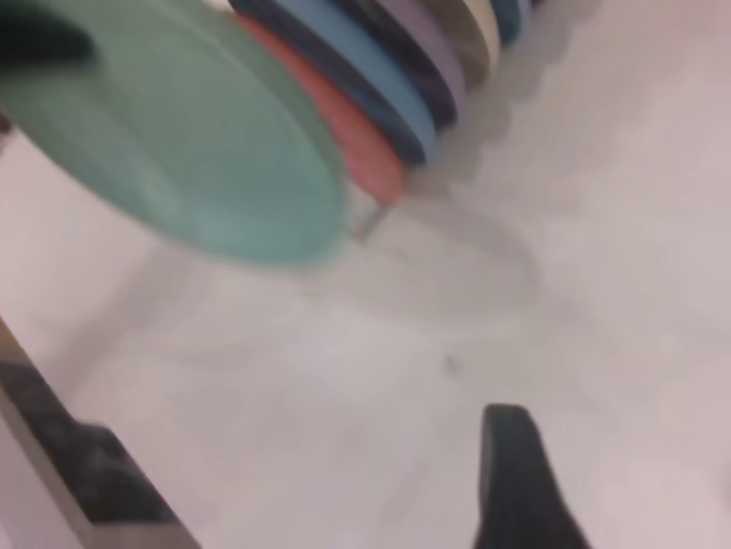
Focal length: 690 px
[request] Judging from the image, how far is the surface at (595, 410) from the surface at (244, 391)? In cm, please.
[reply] About 28.5 centimetres
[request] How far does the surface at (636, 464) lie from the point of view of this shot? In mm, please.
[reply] About 424 millimetres
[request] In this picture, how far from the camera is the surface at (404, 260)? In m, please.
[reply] About 0.547 metres
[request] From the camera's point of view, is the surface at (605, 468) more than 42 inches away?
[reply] No
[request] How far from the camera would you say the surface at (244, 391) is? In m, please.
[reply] About 0.587 metres
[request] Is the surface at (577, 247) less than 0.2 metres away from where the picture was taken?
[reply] No
